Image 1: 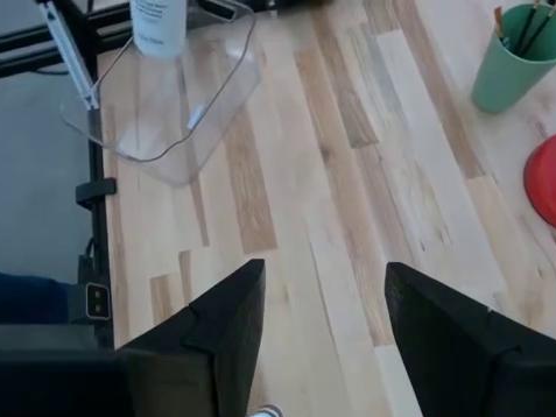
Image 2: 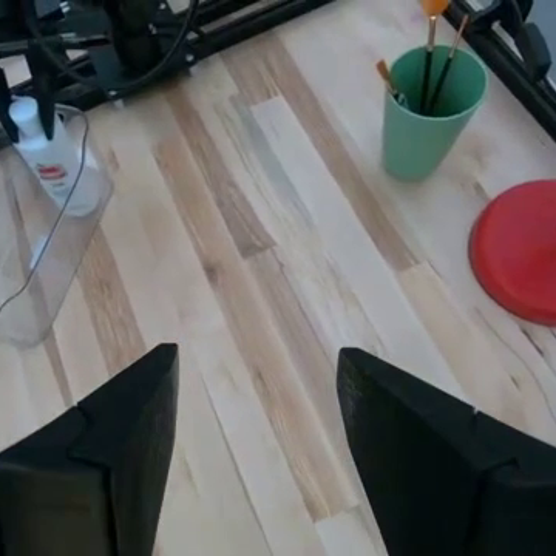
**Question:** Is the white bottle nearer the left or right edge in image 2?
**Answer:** Left

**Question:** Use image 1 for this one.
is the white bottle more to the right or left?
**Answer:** Left

